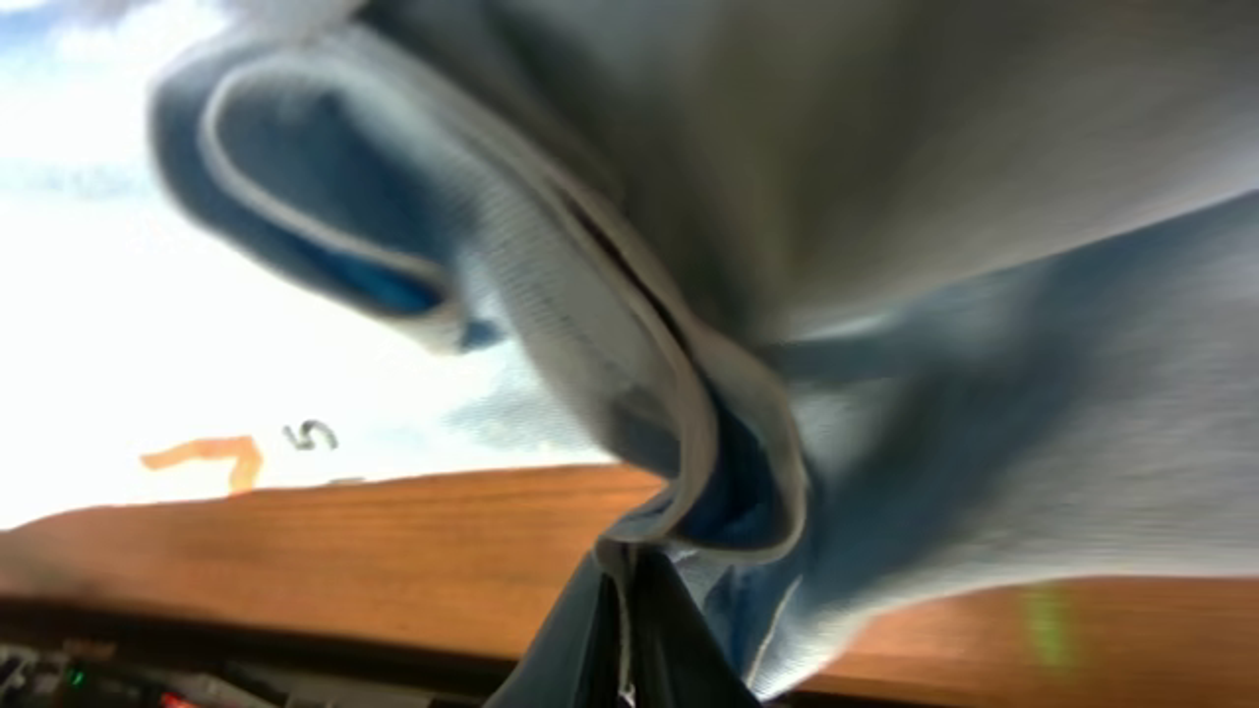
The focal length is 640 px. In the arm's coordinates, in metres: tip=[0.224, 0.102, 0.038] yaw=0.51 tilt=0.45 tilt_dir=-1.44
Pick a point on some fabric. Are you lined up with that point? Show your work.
Fabric: at (850, 233)
Where the gripper would land: (662, 376)
Offset right in the picture ≈ 0.027 m
Offset up in the picture ≈ 0.033 m
Picture right, in the arm's axes = (cos(yaw), sin(yaw)) = (cos(0.51), sin(0.51)) = (0.873, 0.488)
Picture up, in the arm's axes = (-sin(yaw), cos(yaw)) = (-0.488, 0.873)
Move = offset right × picture right + offset up × picture up = 0.027 × (0.873, 0.488) + 0.033 × (-0.488, 0.873) = (0.007, 0.042) m
Target = tip + move = (0.224, 0.102) + (0.007, 0.042) = (0.231, 0.144) m
Length of the move = √(0.007² + 0.042²) = 0.043 m
Lined up (within 0.02 m)? 0.043 ≥ 0.02, so no
